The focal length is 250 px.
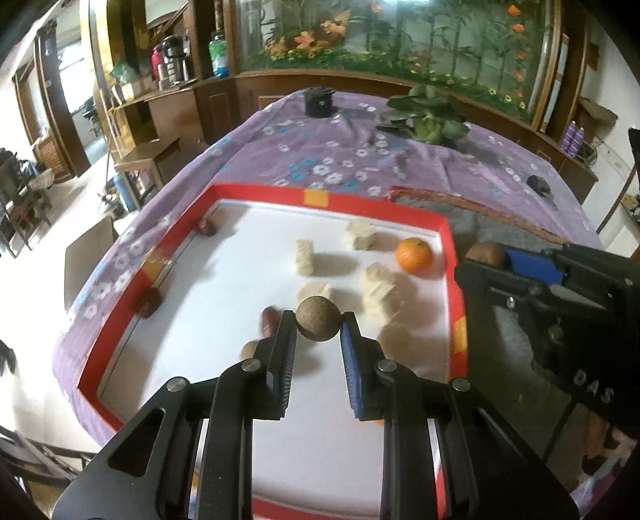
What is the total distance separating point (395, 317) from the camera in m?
0.179

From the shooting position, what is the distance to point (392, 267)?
0.690ft

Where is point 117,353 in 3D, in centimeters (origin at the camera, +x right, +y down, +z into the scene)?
(-16.8, 7.7, 14.5)

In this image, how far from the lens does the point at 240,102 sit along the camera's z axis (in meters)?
1.203

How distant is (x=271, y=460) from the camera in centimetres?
11.2

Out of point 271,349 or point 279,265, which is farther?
point 279,265

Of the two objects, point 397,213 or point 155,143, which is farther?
point 155,143

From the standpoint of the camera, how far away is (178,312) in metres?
0.179

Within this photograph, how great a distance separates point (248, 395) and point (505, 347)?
0.217 metres

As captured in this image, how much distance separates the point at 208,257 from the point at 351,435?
0.193m

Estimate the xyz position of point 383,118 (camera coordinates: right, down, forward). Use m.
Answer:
(0.149, -0.323, 0.475)

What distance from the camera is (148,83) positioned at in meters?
1.096

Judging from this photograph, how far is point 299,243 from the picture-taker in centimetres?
19.5

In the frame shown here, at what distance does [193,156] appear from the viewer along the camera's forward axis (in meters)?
1.340

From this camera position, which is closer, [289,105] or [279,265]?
[279,265]

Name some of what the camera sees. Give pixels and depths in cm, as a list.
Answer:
- red tray (451,256): 19.2 cm

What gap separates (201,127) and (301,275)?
4.769 feet

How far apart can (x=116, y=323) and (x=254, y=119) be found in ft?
1.475
